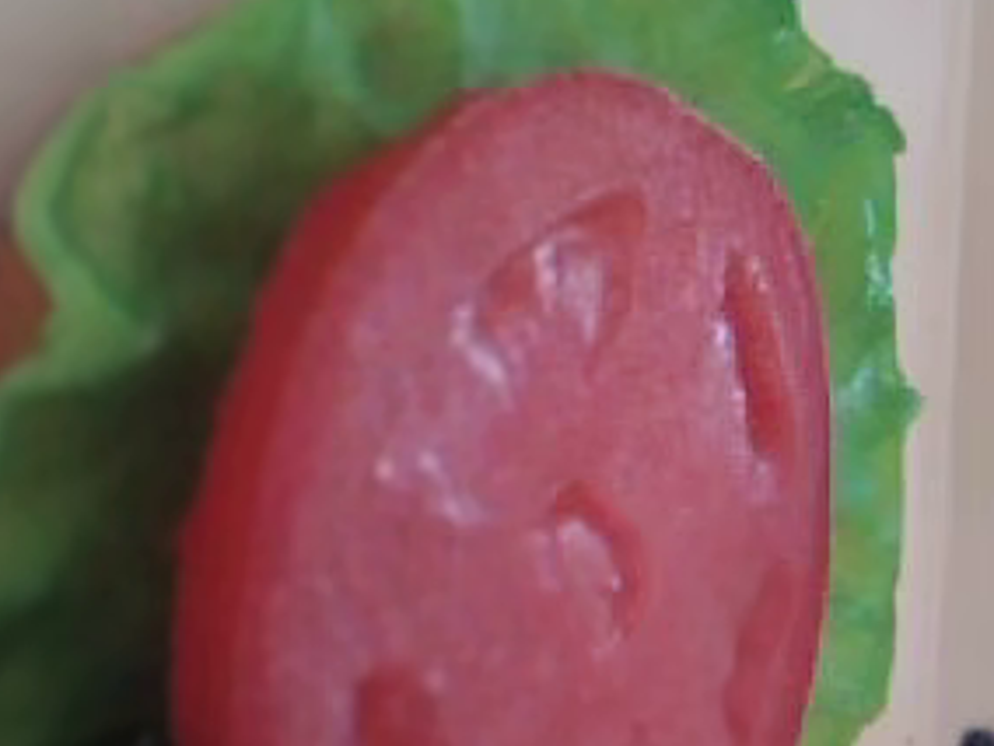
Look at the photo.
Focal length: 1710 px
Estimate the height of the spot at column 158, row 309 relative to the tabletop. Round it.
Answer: 2 centimeters.
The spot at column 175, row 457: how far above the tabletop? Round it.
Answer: 2 centimeters.
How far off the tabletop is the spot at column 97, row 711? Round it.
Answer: 2 centimeters.
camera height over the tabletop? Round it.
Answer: 11 centimeters.
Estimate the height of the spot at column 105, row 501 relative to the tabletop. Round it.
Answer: 2 centimeters.
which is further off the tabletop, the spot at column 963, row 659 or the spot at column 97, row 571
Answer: The spot at column 97, row 571.
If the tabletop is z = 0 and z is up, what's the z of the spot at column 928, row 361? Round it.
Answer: 0 centimeters.
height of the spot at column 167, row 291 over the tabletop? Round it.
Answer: 2 centimeters.
